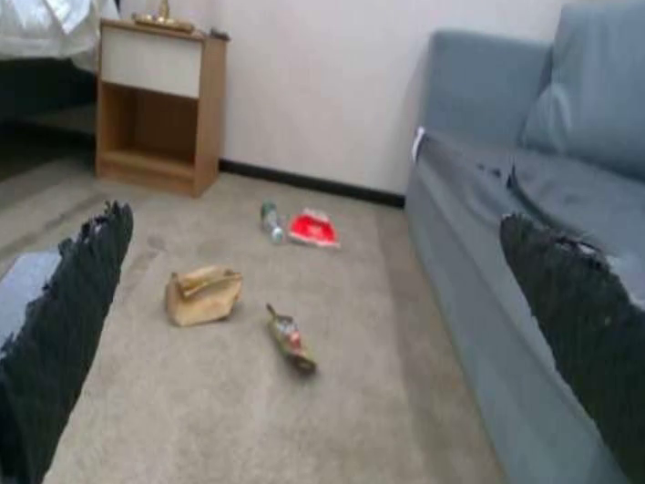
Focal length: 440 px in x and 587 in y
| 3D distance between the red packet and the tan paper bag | 548 mm |
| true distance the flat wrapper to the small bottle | 533 mm |
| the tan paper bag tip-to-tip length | 169 mm |
